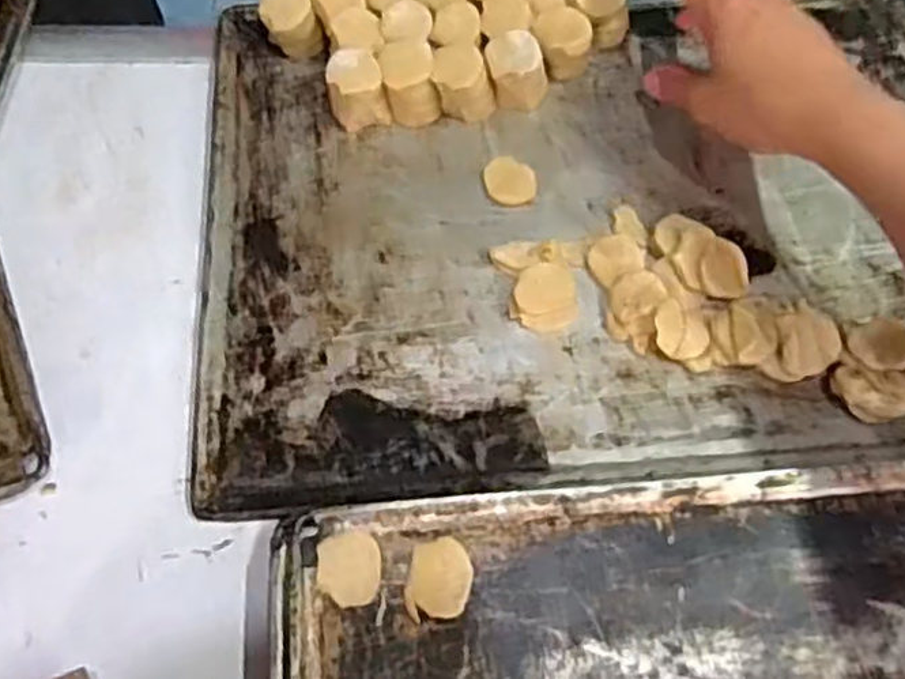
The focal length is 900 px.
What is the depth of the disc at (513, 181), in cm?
51.9
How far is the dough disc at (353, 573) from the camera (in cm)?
38.4
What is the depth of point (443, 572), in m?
0.382
